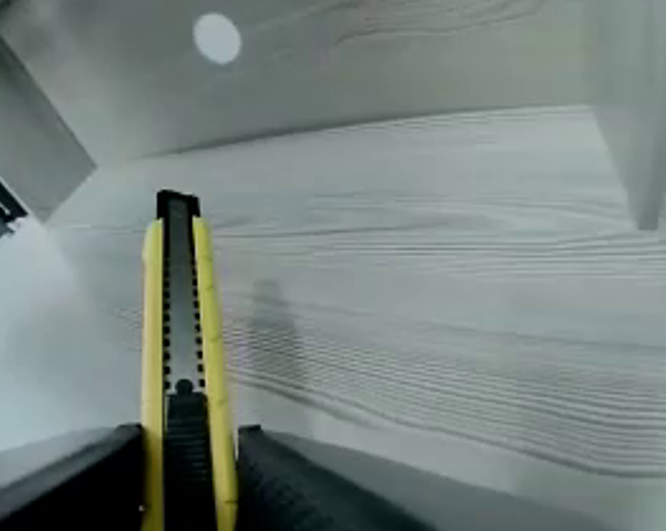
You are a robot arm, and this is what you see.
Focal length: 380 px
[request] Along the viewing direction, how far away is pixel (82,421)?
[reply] Around 19.9 cm.
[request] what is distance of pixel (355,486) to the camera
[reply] Around 8.0 cm.
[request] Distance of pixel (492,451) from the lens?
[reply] Around 15.2 cm.
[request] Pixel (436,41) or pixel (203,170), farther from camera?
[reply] Pixel (203,170).
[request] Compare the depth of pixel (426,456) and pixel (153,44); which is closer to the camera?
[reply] Pixel (426,456).
